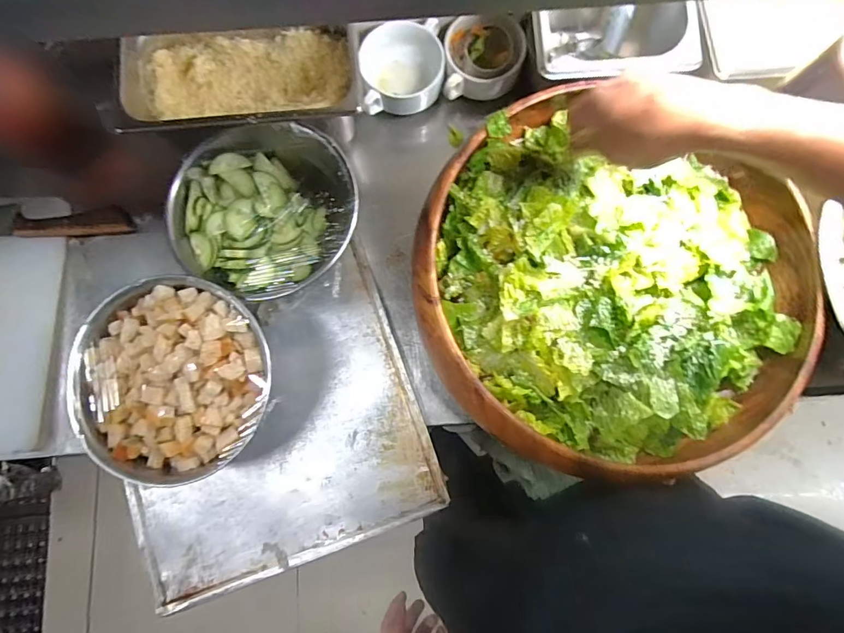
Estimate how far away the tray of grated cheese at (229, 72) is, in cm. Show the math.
Endpoints: (117, 85), (355, 72)
Physical size ≈ 27.4 cm
Size in the image = sqrt((355 - 117)^2 + (85 - 72)^2) = 238 px
Focal length ≈ 430 px
Depth = focal length * physical size / size in the image = 430 * 27.4 / 238 = 49.5 cm
